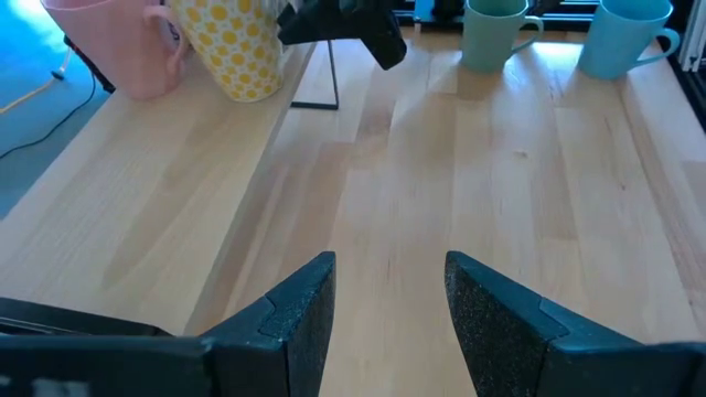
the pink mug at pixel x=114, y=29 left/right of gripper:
left
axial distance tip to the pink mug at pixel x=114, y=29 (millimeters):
233
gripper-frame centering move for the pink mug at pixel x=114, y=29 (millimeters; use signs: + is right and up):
-215, 91
